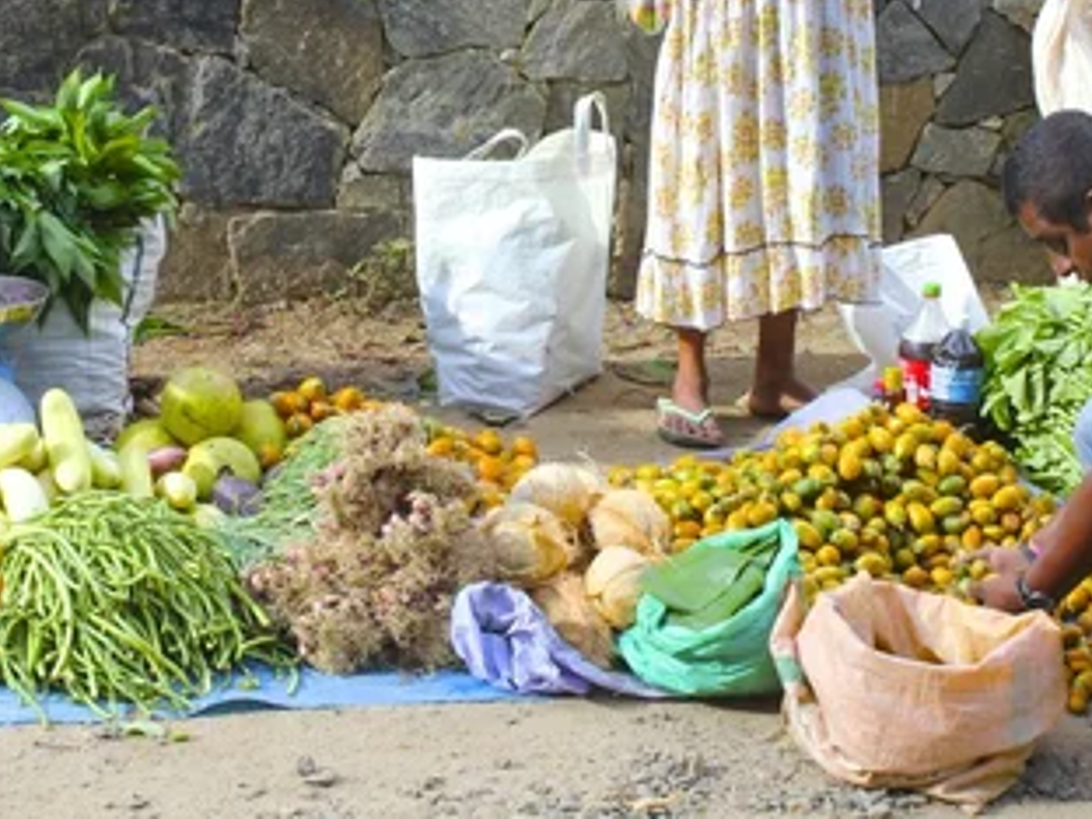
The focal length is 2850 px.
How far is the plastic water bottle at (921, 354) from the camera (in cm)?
644.9
